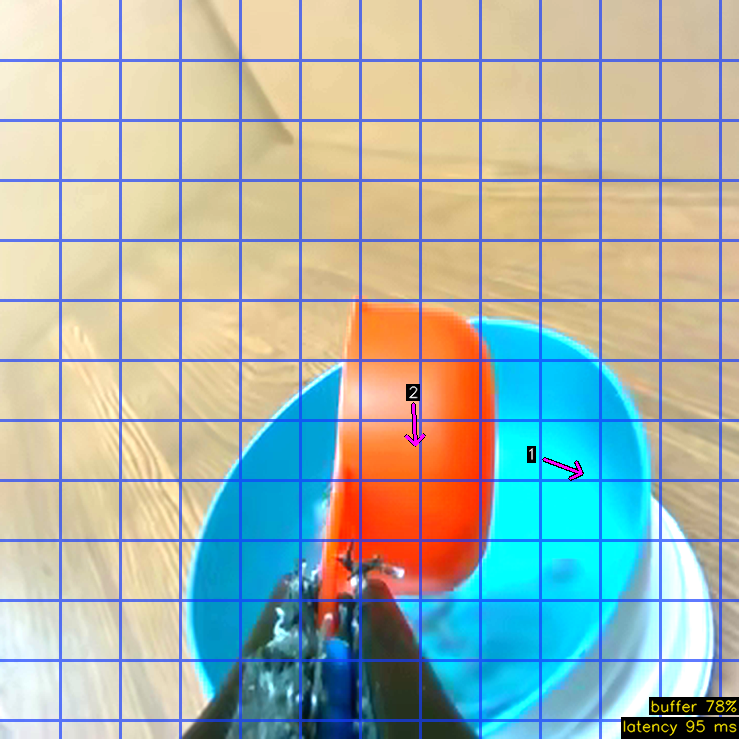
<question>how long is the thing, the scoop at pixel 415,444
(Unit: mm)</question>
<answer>57</answer>
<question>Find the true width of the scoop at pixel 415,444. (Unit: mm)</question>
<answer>30</answer>
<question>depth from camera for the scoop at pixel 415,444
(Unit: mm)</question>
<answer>120</answer>
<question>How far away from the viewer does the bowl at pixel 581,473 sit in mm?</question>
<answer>257</answer>
